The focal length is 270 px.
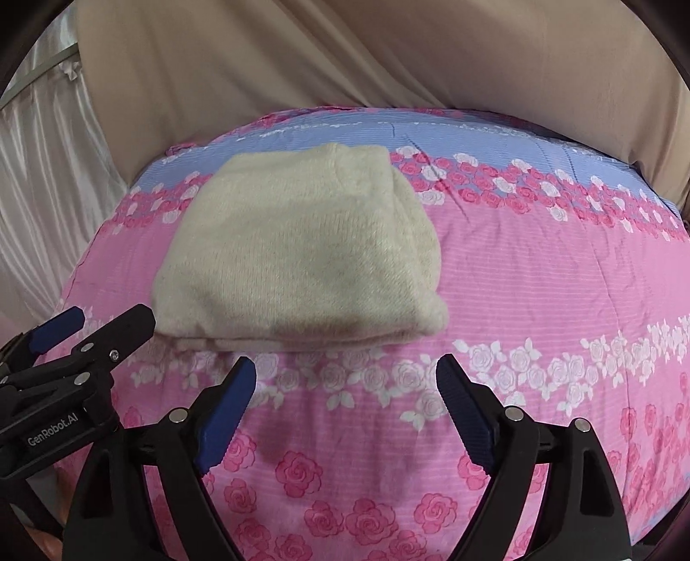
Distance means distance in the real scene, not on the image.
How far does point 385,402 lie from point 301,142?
0.41 m

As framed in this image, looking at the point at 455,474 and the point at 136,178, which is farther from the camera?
the point at 136,178

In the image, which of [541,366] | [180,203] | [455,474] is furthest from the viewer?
[180,203]

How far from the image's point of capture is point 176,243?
18.7cm

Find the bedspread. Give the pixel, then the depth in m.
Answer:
(538, 302), 0.211 m

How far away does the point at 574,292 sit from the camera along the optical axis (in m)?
0.21

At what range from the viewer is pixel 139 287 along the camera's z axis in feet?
0.87

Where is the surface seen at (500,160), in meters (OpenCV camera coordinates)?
(0.241, -0.197, 0.332)

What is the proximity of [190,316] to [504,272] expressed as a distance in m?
0.28

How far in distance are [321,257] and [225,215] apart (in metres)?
0.10

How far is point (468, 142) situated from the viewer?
366 millimetres

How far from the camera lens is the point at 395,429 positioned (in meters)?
0.17

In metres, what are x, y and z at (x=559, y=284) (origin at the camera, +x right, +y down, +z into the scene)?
(0.226, -0.002, 0.216)

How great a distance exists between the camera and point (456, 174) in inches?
12.44

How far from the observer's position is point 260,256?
6.54 inches

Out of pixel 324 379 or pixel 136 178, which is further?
pixel 136 178

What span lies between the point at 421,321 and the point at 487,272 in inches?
4.82

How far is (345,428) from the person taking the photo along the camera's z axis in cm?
17.8
